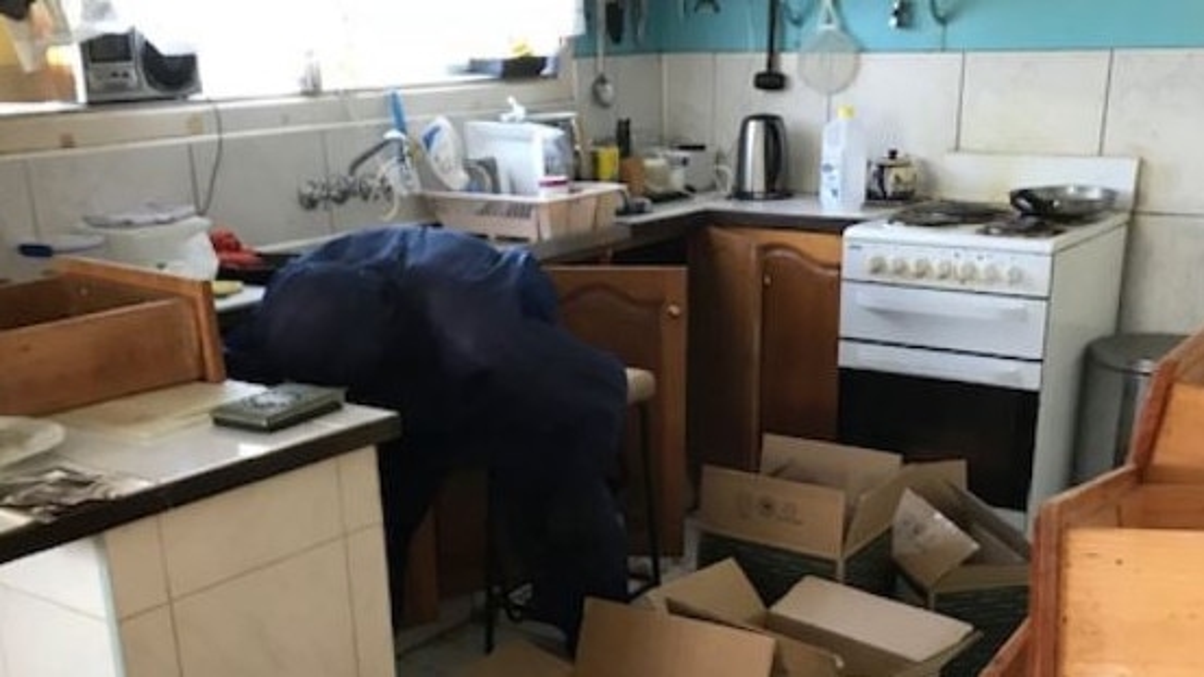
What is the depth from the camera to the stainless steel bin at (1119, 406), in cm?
311.3
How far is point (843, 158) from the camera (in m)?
3.490
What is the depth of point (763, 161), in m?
3.686
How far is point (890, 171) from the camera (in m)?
3.533
